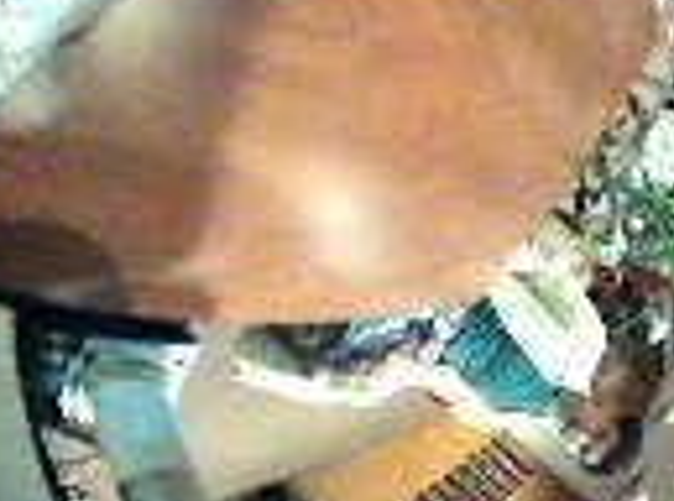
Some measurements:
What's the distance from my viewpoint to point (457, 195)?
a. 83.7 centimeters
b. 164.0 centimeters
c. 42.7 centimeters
c

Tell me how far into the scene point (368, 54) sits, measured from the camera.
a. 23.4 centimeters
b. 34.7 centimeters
a

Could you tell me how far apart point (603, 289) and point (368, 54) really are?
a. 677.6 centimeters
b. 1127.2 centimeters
a

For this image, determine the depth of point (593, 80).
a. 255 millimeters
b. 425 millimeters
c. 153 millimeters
b

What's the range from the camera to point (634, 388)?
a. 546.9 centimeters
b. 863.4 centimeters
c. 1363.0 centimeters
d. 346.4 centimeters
a

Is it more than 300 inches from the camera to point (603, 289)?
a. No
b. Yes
a

